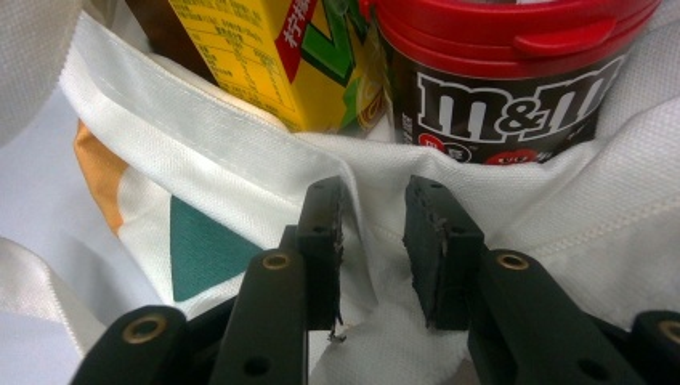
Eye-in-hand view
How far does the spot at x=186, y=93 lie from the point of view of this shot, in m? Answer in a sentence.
The range from the camera to the spot at x=186, y=93 is 0.102 metres.
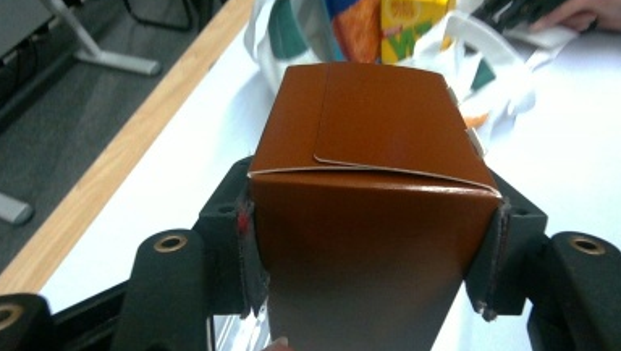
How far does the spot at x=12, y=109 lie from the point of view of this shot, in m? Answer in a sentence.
The range from the camera to the spot at x=12, y=109 is 1.561 metres.
